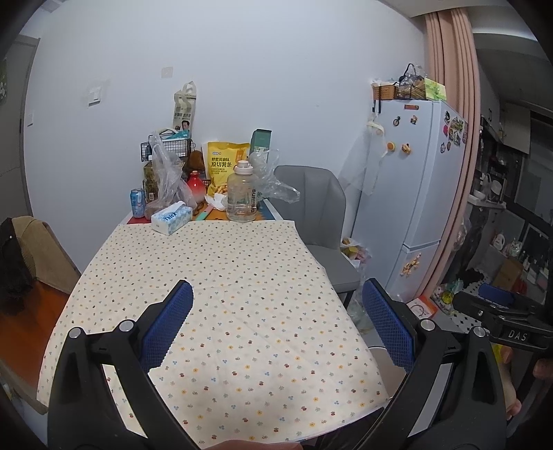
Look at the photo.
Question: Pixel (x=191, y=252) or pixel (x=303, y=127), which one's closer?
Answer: Pixel (x=191, y=252)

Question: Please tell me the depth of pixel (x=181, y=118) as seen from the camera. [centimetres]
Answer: Approx. 90.8 centimetres

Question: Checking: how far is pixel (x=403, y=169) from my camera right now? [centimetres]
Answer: Approx. 105.2 centimetres

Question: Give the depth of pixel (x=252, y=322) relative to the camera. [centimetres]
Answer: Approx. 38.8 centimetres

